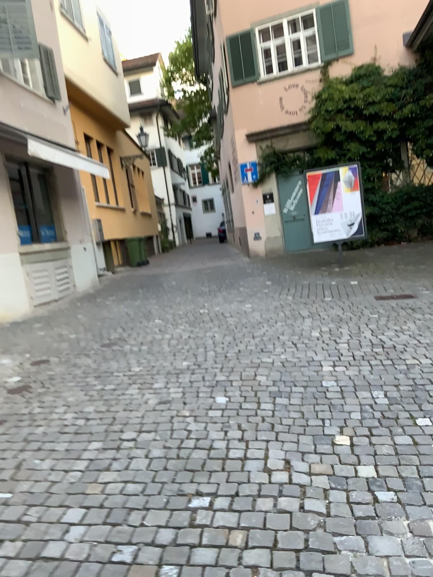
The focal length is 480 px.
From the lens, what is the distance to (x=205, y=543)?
1.93 metres

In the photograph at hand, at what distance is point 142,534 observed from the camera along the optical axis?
203 centimetres

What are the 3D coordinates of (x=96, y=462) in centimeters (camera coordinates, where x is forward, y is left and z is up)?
(268, 66, -100)

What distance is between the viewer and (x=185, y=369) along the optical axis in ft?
13.6

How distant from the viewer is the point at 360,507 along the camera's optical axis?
2115 millimetres

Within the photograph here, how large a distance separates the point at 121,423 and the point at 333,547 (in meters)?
1.68

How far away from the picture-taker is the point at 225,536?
77.2 inches

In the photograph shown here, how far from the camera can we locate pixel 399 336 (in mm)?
4566

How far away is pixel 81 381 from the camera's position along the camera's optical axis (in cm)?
412

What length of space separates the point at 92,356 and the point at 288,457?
8.91 feet

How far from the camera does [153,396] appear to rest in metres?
3.58

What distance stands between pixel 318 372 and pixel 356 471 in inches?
56.3

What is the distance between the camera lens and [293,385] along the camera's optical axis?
359cm

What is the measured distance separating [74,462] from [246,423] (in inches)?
40.7

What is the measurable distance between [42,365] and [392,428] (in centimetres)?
327

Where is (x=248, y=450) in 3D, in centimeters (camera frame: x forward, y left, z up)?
(268, -18, -94)

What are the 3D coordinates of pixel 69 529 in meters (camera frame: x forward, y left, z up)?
(2.12, 0.64, -1.09)
